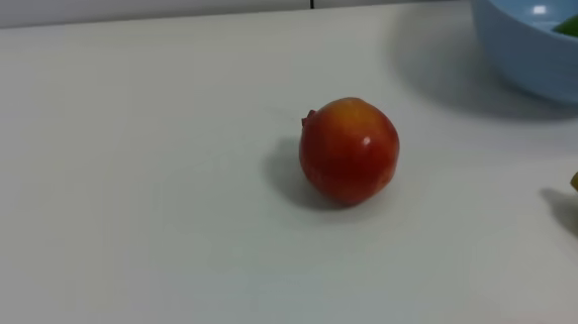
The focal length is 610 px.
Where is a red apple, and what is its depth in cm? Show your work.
Pixel: (349, 151)
Opposite edges: (349, 98), (349, 204)
Span in pixels = 204 - 98 = 106 px
Actual span: about 7.7 cm
Depth = focal length * actual span / span in pixels = 610 * 7.7 / 106 = 44.3 cm
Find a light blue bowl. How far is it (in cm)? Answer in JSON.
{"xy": [560, 68], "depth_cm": 46.2}
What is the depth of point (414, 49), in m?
0.597
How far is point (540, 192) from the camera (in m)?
0.473
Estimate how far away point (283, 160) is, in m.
0.495
